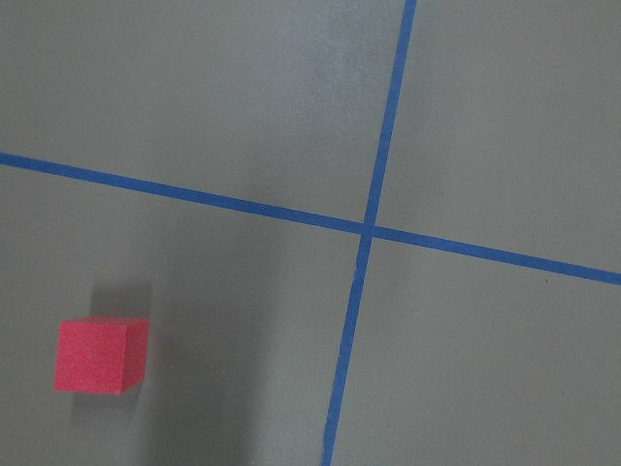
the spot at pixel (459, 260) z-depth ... 39.2 centimeters
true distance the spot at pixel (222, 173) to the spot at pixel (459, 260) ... 22.1 centimeters
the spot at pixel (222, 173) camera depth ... 39.3 centimeters
